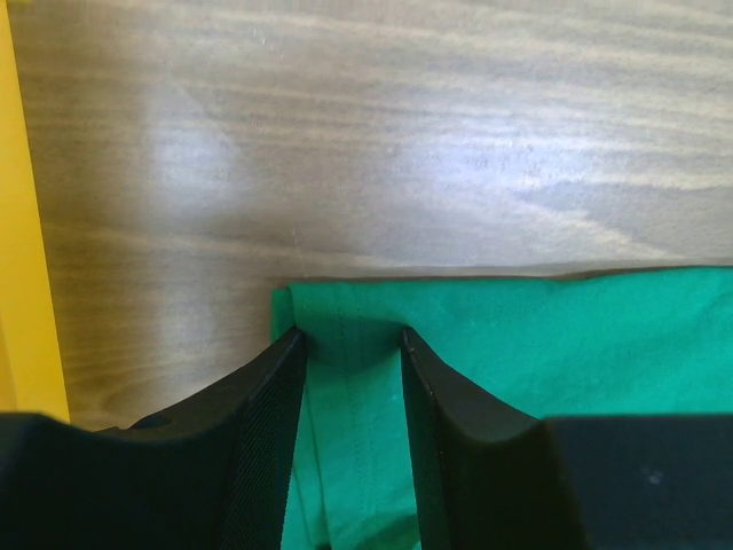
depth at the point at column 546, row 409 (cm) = 18.3
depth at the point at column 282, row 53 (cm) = 13.0
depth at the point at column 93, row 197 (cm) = 13.1
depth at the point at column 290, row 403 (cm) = 11.9
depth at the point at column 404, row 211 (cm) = 15.1
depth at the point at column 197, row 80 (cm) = 12.8
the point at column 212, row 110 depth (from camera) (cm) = 13.1
